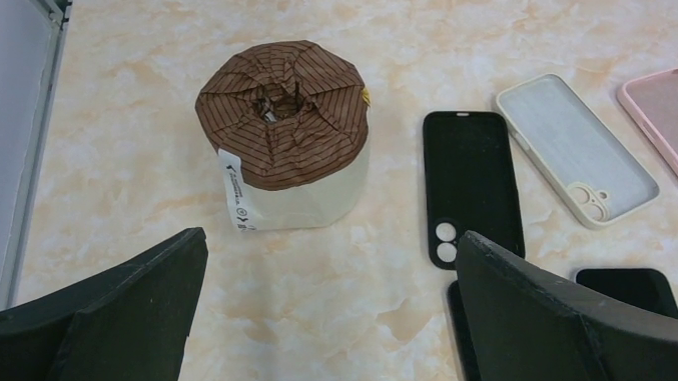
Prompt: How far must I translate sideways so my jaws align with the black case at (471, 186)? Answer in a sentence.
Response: Compared with the fingertips, the black case at (471, 186) sits off to the side by 0.127 m to the right.

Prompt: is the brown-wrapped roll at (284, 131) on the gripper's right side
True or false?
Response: false

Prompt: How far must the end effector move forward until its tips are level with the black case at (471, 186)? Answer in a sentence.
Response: The axial distance from the jaws to the black case at (471, 186) is 0.164 m.

